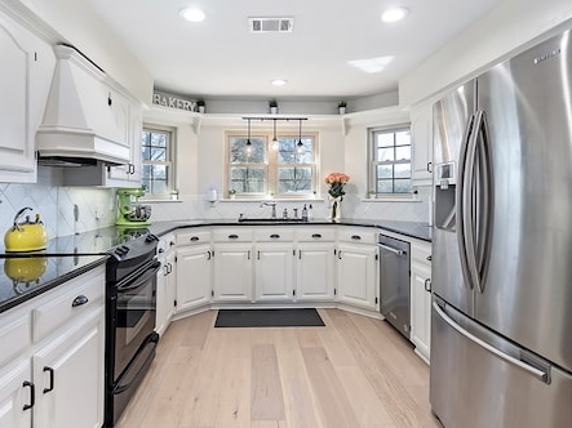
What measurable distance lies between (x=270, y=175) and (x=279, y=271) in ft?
4.28

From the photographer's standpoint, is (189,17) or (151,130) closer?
(189,17)

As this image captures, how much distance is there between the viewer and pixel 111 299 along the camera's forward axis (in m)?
1.84

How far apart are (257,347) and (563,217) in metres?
2.39

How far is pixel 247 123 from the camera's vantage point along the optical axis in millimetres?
4560

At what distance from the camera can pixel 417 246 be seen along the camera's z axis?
9.75 feet

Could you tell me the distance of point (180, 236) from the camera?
3.57 m

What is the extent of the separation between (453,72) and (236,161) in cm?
264

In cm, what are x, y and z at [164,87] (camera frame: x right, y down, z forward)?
(-138, -144, 401)

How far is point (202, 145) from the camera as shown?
4482 mm

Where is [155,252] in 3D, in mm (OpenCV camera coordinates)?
(-955, 274, 2614)

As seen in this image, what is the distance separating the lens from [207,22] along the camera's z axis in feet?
8.27

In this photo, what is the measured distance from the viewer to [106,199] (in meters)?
3.25

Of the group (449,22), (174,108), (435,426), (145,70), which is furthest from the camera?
(174,108)

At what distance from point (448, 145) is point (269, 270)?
2513mm

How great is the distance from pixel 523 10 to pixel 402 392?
7.97 ft

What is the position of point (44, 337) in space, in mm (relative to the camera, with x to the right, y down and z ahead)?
(-879, 447, 1289)

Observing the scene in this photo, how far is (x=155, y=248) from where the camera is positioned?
8.22 ft

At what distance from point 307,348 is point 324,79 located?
2.67 m

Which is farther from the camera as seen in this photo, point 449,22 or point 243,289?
point 243,289

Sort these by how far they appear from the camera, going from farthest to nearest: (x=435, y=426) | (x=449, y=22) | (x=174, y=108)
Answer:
(x=174, y=108), (x=449, y=22), (x=435, y=426)

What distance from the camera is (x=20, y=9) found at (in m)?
1.59

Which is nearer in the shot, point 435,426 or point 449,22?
point 435,426
